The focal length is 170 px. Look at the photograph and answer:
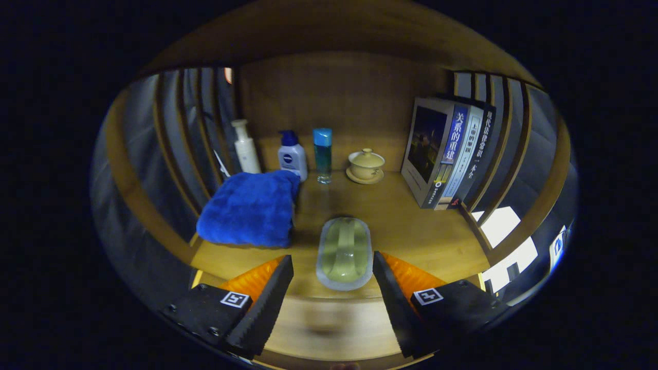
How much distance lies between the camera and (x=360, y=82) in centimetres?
31.0

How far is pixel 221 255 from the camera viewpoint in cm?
22.5

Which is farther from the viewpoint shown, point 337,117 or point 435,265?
point 337,117

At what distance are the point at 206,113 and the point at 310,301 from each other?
41.5cm

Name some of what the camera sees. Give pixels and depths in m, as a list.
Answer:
- countertop (411, 226): 0.289 m
- blue cap (289, 139): 0.342 m
- white pump bottle (246, 148): 0.340 m
- pale green soap dish (345, 252): 0.193 m
- folded blue towel (250, 208): 0.246 m

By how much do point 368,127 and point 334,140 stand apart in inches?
3.81

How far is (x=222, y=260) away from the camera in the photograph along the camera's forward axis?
21.8 cm

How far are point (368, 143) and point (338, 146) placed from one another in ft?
0.27

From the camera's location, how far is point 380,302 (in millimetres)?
175

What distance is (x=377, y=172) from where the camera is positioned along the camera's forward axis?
1.265ft

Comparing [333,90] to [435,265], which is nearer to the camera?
[435,265]

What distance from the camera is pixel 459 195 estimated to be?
292 mm

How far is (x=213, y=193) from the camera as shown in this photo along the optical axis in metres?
0.29

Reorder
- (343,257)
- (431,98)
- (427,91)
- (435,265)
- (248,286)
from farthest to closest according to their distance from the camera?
1. (427,91)
2. (431,98)
3. (435,265)
4. (343,257)
5. (248,286)

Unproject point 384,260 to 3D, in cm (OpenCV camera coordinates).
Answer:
(4.4, 6.8, 13.0)

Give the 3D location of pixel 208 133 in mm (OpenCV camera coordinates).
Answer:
(-250, -134, 251)

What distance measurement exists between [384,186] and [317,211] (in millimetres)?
186

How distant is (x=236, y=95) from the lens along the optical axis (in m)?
0.30
